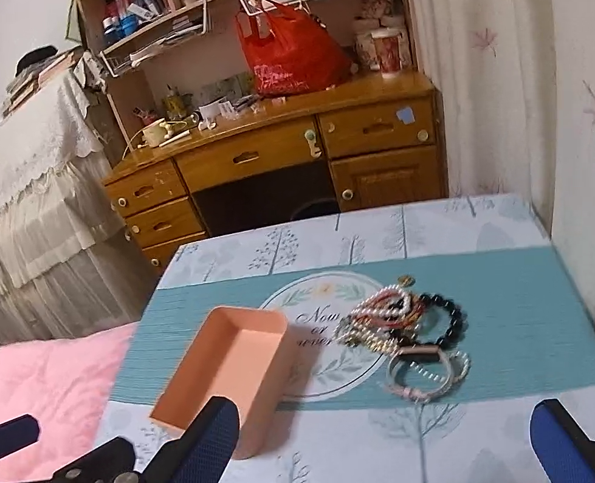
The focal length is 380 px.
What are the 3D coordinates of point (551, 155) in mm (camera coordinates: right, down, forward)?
(421, -167, 520)

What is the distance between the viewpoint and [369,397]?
0.420 metres

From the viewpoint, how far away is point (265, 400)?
432mm

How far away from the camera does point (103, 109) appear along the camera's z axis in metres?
1.719

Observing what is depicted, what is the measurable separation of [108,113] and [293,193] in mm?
1176

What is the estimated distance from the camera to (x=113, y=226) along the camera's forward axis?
1770mm

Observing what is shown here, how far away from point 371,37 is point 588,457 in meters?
1.761

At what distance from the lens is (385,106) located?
4.020 ft

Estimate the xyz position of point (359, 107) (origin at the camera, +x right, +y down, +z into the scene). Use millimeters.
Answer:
(198, -476, 1245)

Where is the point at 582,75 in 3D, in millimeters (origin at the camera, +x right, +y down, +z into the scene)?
(316, -219, 314)

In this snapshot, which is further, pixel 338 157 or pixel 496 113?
pixel 338 157

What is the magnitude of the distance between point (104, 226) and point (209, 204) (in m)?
0.621

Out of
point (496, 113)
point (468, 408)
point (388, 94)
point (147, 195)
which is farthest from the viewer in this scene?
point (147, 195)

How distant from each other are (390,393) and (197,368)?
28.1cm

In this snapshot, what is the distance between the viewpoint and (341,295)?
0.575m

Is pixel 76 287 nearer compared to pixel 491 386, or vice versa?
pixel 491 386

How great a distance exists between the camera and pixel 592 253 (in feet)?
1.254

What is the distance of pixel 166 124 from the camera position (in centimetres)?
174.6

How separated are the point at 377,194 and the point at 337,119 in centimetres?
34.3

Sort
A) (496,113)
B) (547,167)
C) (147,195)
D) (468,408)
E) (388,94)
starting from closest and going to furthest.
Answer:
1. (468,408)
2. (547,167)
3. (496,113)
4. (388,94)
5. (147,195)

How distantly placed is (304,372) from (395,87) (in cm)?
113.9

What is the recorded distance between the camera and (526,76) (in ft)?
1.588

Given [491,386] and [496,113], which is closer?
[491,386]
